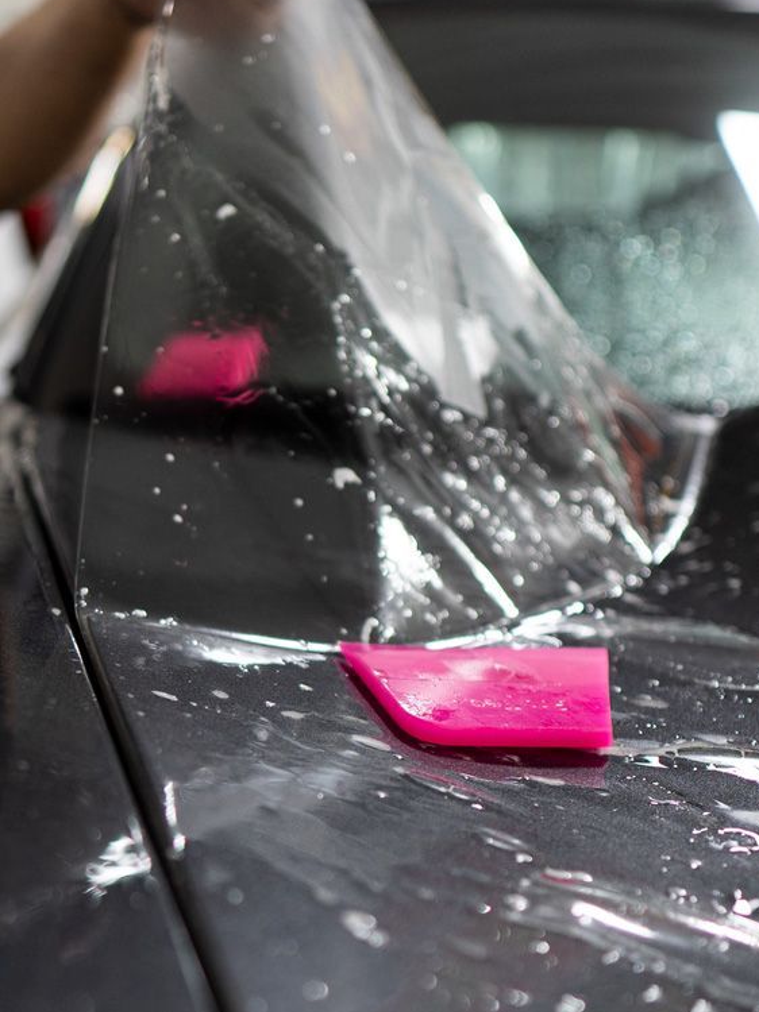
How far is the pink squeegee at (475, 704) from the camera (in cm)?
64.6
